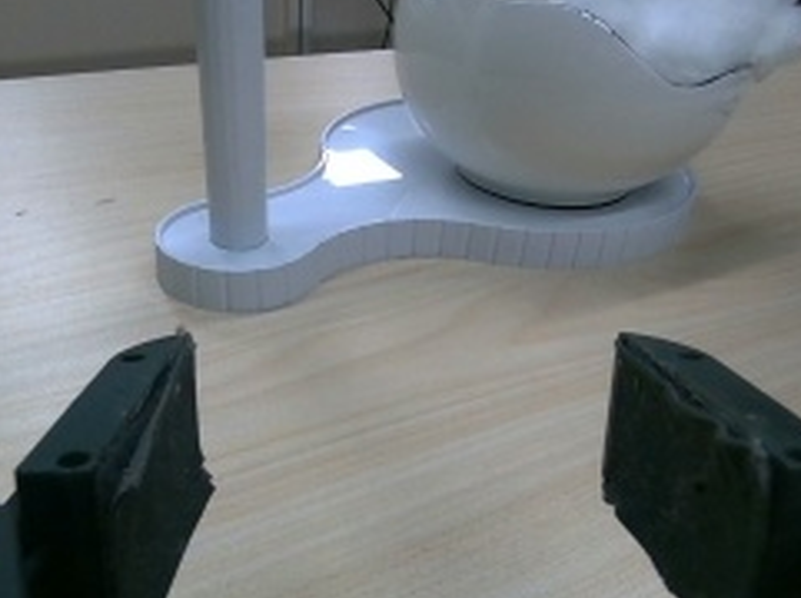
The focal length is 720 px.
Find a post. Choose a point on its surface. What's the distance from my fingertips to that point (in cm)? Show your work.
Where the fingertips would meet: pixel (414, 372), depth ≈ 11.2 cm
Post: pixel (234, 84), depth ≈ 21.2 cm
Forward = object depth − fingertip depth = 21.2 − 11.2 = 10.0 cm
Right of the fingertips ≈ -4.3 cm
Down from the fingertips ≈ -7.9 cm
Distance = √(forward² + right² + down²) = √(10.0² + (-4.3)² + (-7.9)²) = 13.4 cm
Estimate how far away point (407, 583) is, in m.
0.15
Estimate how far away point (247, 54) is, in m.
0.21
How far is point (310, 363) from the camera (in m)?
0.21
